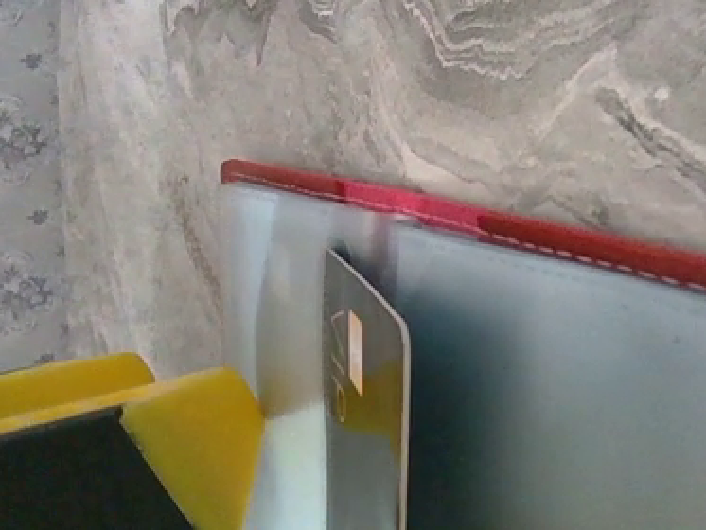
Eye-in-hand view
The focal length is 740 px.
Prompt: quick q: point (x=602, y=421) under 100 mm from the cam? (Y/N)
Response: Y

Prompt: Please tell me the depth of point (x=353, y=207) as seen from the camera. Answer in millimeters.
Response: Roughly 132 mm.

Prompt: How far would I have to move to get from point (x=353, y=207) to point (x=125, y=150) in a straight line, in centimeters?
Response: They're about 21.7 cm apart.

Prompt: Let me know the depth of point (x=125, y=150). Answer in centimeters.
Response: 32.3 cm or so.

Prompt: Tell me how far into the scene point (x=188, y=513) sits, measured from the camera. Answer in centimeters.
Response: Somewhere near 13.1 cm.

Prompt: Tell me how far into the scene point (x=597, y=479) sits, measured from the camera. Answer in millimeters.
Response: Estimated at 79 mm.

